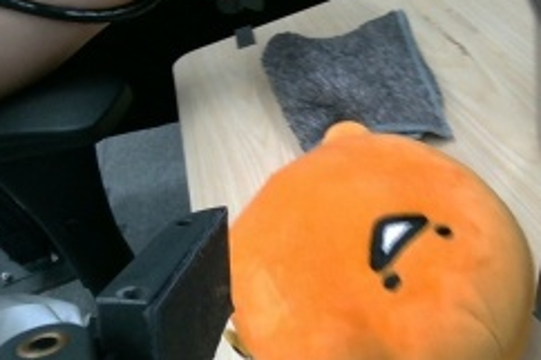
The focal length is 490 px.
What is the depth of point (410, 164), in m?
0.201
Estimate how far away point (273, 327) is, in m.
0.189
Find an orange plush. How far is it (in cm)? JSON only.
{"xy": [385, 273], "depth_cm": 16.7}
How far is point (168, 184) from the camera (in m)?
1.494
